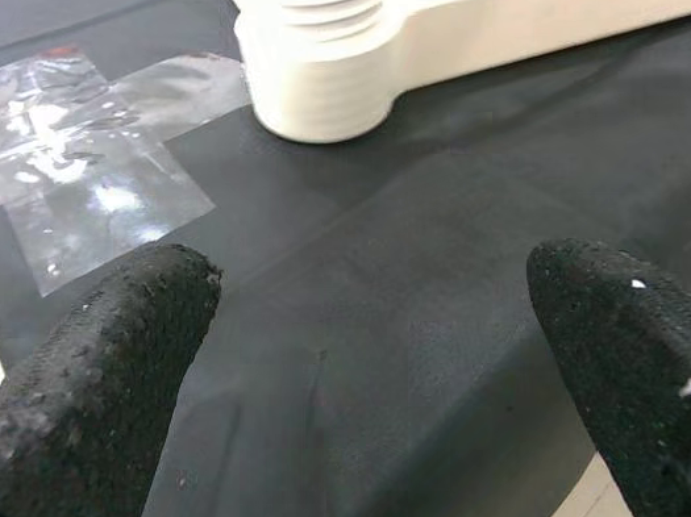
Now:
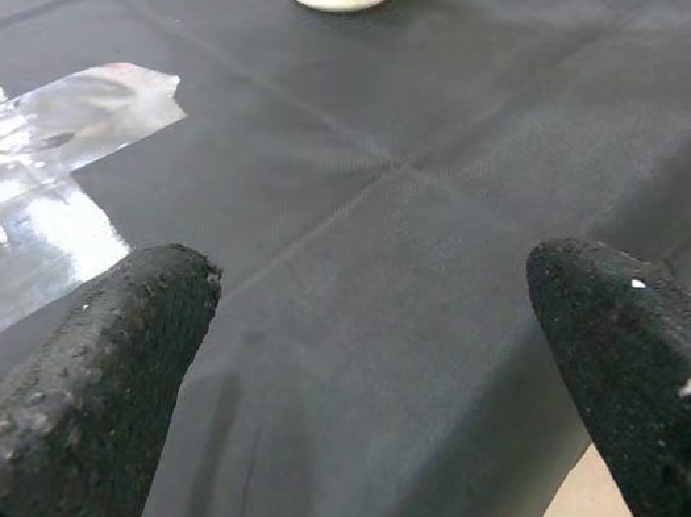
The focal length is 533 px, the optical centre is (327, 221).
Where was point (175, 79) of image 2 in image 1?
hidden
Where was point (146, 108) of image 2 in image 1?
[225, 91]
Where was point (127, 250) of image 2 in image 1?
[210, 205]
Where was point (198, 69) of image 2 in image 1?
hidden
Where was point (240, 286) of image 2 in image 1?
[306, 238]
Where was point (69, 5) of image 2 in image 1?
[156, 5]
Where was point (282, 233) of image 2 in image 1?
[343, 197]
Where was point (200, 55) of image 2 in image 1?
hidden
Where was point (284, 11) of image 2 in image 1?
hidden
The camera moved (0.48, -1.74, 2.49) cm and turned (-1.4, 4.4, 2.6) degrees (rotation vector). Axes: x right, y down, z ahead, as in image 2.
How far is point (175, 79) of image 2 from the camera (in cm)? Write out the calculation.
In image 1: hidden, so can't triangulate
Depth by eye ≈ 23.0 cm
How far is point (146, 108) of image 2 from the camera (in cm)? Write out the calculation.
In image 1: (225, 91)
Lens distortion: small
Without the rotation = (225, 91) rotated by (1.4, -4.4, -2.6) degrees = (175, 80)
Shift in x = 175 - 146 = 29 px
Pixels from centre = 175 - 327 = -152 px
Depth = (focal length * move right - pixels from centre * move ahead) / shift = (533 * 0.48 - (-152) * 2.49) / 29 = (255.84 - (-378.48)) / 29 = 634.32 / 29 = 21.9 cm
